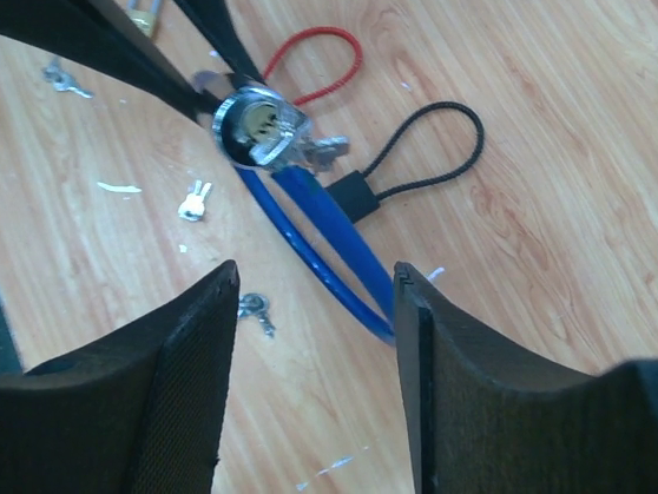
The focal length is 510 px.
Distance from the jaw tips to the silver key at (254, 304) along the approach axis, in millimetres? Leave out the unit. 105
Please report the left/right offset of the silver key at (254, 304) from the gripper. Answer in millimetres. 56 left
